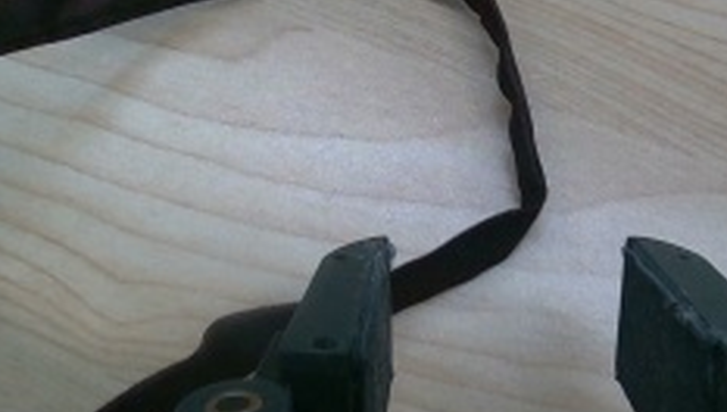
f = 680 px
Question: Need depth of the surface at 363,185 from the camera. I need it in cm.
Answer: 14.7

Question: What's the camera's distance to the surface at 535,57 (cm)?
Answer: 14.8

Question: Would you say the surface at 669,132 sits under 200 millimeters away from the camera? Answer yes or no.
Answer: yes

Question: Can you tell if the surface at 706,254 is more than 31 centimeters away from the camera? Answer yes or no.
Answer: no

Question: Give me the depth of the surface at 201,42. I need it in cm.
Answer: 16.2

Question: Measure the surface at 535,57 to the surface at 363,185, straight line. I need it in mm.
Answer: 47

